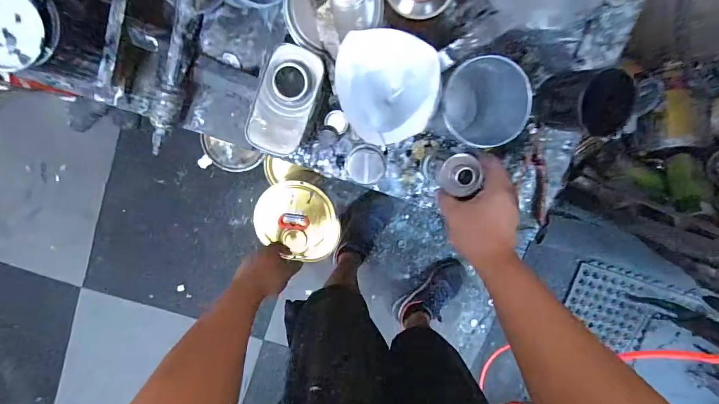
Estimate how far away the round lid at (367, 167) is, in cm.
56.9
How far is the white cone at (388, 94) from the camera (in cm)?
42.0
